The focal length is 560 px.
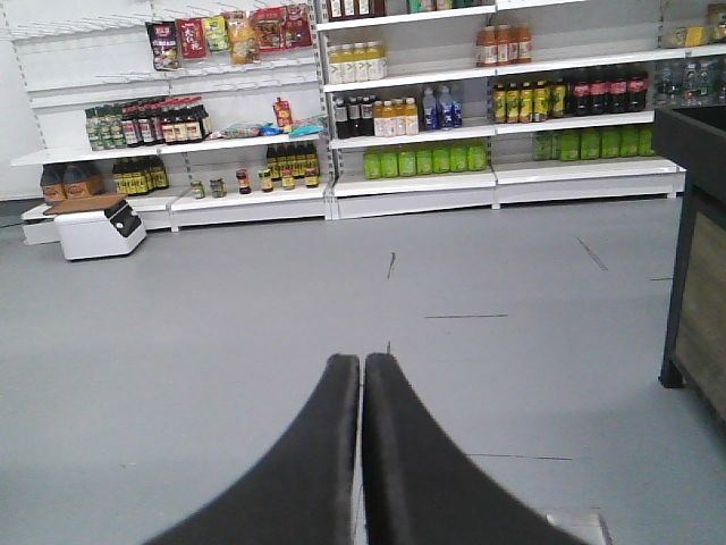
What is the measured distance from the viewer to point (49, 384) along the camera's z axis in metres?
1.901

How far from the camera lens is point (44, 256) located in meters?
3.128

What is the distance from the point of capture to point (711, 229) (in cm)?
127.7

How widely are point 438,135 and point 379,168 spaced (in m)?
0.413

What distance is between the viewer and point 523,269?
7.691ft

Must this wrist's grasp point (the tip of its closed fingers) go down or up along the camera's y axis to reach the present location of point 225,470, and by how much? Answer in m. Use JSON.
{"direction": "down", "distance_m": 0.516}

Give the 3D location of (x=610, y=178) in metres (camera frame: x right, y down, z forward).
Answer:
(1.325, -0.412, 2.978)

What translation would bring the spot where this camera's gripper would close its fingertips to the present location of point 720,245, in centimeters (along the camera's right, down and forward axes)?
(79.2, -5.4, 112.0)

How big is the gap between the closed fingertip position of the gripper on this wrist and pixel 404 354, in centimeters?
175.9

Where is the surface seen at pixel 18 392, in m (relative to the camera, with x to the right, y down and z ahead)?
(-1.128, 0.449, 1.876)

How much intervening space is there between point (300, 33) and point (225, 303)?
169.8 cm

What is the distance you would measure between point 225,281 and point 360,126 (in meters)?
1.209

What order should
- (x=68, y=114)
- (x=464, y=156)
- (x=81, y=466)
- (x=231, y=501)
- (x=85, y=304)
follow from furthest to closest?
(x=68, y=114) → (x=464, y=156) → (x=85, y=304) → (x=81, y=466) → (x=231, y=501)

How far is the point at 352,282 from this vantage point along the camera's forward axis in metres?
2.397

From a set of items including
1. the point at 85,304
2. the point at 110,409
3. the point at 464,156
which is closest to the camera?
the point at 110,409

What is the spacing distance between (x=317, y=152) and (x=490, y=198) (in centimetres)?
109.9

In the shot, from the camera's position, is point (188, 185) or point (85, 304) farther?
point (188, 185)

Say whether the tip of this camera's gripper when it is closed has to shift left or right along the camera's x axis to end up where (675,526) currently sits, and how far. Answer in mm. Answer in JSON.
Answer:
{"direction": "right", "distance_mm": 653}

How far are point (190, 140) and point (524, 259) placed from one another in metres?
1.963

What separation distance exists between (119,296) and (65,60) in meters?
1.749

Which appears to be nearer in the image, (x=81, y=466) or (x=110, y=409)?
(x=81, y=466)

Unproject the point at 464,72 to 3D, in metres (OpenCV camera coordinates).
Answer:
(0.550, -0.973, 2.960)

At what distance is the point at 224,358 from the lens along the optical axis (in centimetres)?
194.0

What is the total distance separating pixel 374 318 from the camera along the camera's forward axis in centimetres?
208.9

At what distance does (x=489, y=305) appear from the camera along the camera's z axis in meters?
2.092

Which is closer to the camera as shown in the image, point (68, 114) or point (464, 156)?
point (464, 156)

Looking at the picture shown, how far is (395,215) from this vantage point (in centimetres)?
315.2
